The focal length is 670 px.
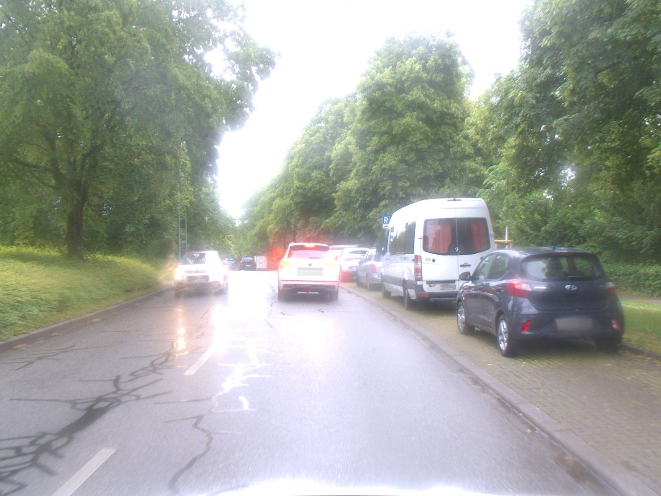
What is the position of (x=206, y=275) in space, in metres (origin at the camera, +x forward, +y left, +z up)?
(23.47, 4.33, -0.92)

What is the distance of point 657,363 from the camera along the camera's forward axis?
28.1 ft

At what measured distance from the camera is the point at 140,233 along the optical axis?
124 ft

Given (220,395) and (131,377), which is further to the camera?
(131,377)

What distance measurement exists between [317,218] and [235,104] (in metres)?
42.9

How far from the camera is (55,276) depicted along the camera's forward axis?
16566 mm

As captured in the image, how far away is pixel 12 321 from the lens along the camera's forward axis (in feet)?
38.9

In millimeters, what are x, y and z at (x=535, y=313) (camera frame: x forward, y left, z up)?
(9092, -2808, -849)

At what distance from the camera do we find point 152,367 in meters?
8.84

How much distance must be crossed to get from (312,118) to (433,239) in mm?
51192

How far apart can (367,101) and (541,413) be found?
34.7 m

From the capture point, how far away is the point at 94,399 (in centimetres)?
706

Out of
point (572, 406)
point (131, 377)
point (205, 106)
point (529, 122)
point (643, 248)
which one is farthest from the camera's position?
point (643, 248)

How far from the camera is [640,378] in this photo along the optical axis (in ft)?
25.2

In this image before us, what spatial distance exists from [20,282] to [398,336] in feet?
25.9

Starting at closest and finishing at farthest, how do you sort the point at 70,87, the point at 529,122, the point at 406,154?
the point at 529,122 < the point at 70,87 < the point at 406,154

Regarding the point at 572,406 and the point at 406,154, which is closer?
the point at 572,406

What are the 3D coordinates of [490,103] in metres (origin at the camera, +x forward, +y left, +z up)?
(14.67, -3.55, 3.03)

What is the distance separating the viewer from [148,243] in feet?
132

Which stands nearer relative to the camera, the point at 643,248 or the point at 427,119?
the point at 643,248

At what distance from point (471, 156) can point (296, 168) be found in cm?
2895

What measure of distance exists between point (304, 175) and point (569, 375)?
5584cm

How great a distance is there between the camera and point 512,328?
910 cm
